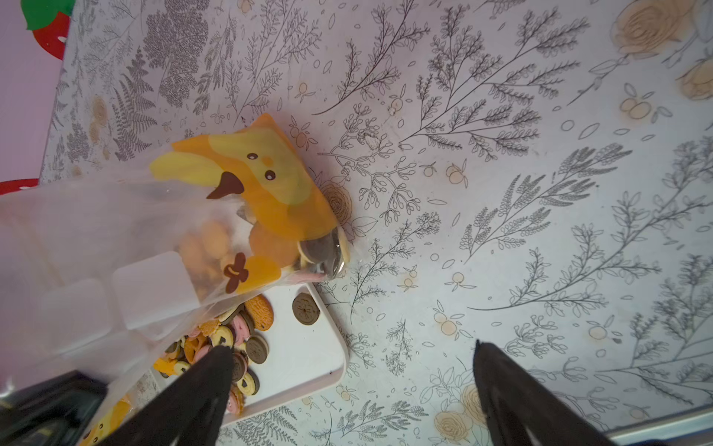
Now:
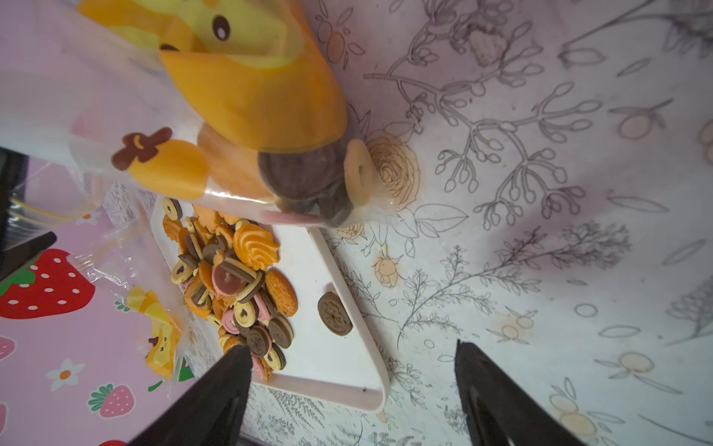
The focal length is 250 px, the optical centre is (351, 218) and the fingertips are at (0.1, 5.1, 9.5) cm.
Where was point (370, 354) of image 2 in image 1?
[335, 333]
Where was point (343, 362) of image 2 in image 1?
[312, 352]
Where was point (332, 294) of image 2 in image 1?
[303, 294]
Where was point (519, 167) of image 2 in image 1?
[394, 192]
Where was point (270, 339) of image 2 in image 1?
[246, 362]
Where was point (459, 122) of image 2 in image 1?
[366, 174]
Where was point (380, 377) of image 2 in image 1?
[343, 352]
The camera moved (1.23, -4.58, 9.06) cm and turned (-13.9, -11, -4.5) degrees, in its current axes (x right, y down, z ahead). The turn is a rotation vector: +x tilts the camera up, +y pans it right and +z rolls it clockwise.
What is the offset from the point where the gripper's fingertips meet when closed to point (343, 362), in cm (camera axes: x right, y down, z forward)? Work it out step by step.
In image 1: (312, 352)
Lens distortion: small
With the camera's turn undone = (312, 352) rotated by (13.9, 11, 4.5) degrees = (355, 279)
Shift in y = 279 - 362 = -83 px
Pixels from centre = 279 - 218 = 61 px
Depth = (focal length * move down - pixels from centre * move ahead) / shift = (250 * (-4.58) - 61 * 9.06) / (-83) = (-1145 - 552.66) / (-83) = -1697.66 / (-83) = 20.5 cm
Right of the camera ~ -0.7 cm
Down from the camera ~ 11.0 cm
Offset = (right, down, depth) - fingertips = (-0.7, 11.0, 20.5) - (0.1, 5.1, 9.5) = (-0.8, 5.9, 11.0) cm
Between the fingers? no
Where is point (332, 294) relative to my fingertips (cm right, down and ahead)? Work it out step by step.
In image 1: (303, 294)
Lens distortion: small
With the camera's turn undone = (303, 294) rotated by (13.9, 11, 4.5) degrees = (350, 228)
Shift in y = 228 - 294 = -66 px
Pixels from centre = 228 - 218 = 10 px
Depth = (focal length * move down - pixels from centre * move ahead) / shift = (250 * (-4.58) - 10 * 9.06) / (-66) = (-1145 - 90.6) / (-66) = -1235.6 / (-66) = 18.7 cm
Right of the camera ~ -1.4 cm
Down from the camera ~ 5.3 cm
Offset = (right, down, depth) - fingertips = (-1.4, 5.3, 18.7) - (0.1, 5.1, 9.5) = (-1.5, 0.2, 9.2) cm
Between the fingers? no
